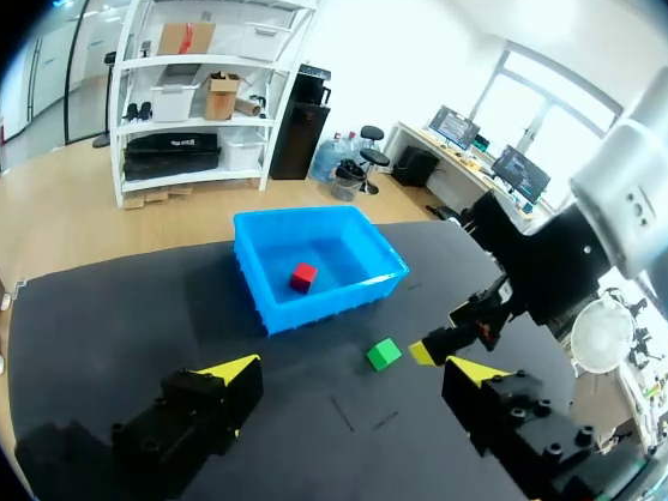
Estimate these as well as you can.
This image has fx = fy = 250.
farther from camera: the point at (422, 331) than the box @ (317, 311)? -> Yes
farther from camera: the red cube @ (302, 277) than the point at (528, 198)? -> No
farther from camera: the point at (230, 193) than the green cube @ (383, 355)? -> Yes
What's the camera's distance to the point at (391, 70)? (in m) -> I'd estimate 1.985 m.
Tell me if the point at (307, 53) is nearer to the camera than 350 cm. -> Yes
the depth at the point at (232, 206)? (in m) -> The camera is 1.601 m from the point at (232, 206).
